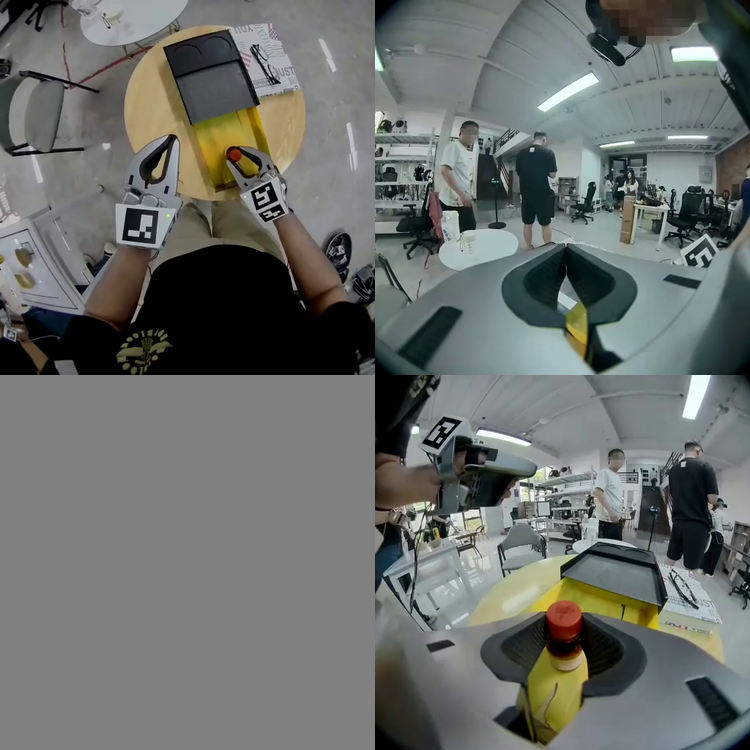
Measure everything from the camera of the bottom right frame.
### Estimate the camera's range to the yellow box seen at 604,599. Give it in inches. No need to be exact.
Maybe 9in.

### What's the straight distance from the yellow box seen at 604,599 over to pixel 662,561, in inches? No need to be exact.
Best guess: 107in.

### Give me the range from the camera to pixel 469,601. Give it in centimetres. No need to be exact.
That's 128cm.

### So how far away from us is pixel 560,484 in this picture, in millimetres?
The camera is 3167mm from pixel 560,484.

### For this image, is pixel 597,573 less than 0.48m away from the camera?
yes

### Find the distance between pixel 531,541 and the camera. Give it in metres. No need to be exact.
Pixel 531,541 sits about 1.35m away.

